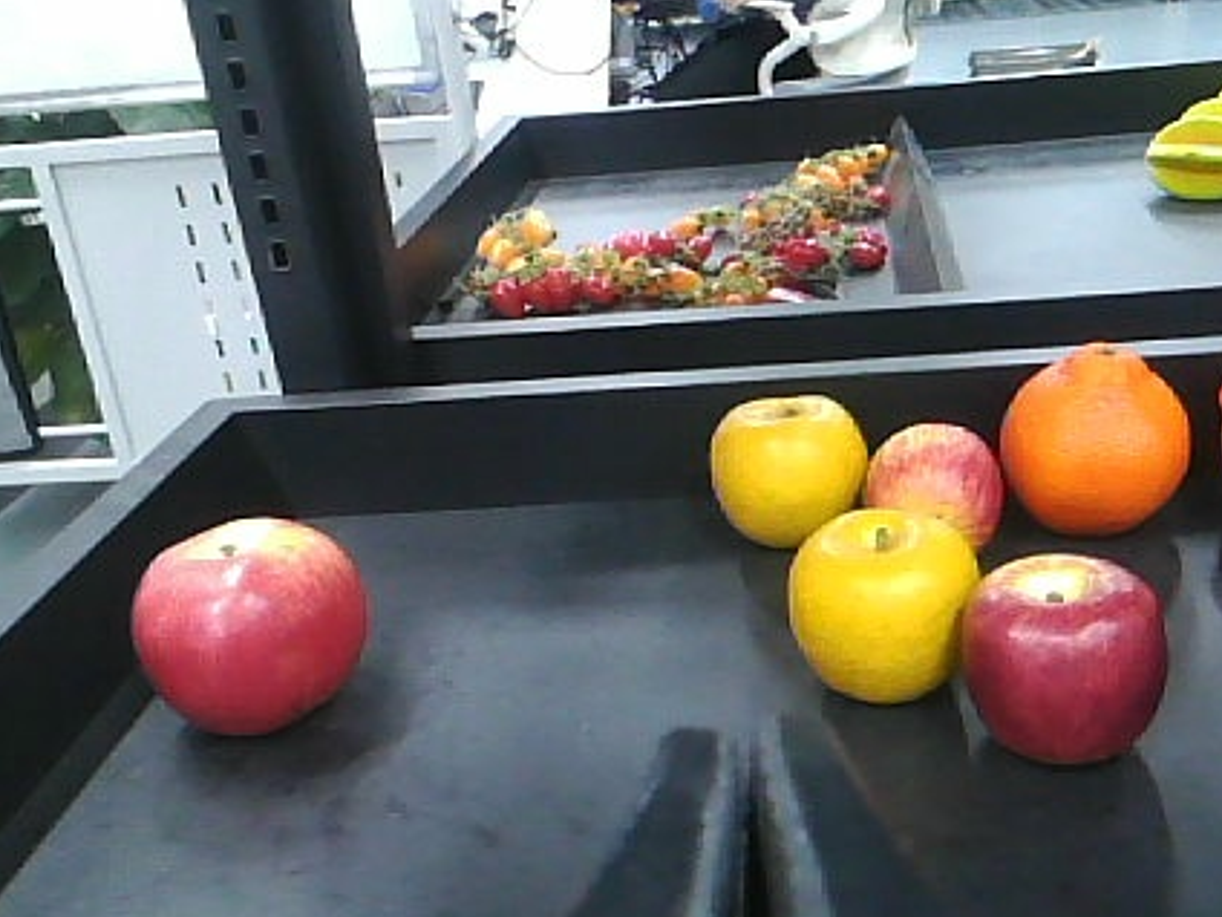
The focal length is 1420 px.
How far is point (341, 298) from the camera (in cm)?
84.0
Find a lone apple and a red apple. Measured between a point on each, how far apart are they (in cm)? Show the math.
Lone apple: at (252, 627), depth ~ 59.5 cm
Red apple: at (1064, 653), depth ~ 53.7 cm
Offset across the image ~ 32.6 cm
Depth offset = 59.5 - 53.7 = 5.8 cm
Total distance = sqrt(offset across the image**2 + depth offset**2) = sqrt(32.6**2 + 5.8**2) = 33.1 cm
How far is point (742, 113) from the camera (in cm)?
155.3
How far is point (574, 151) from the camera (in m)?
1.581
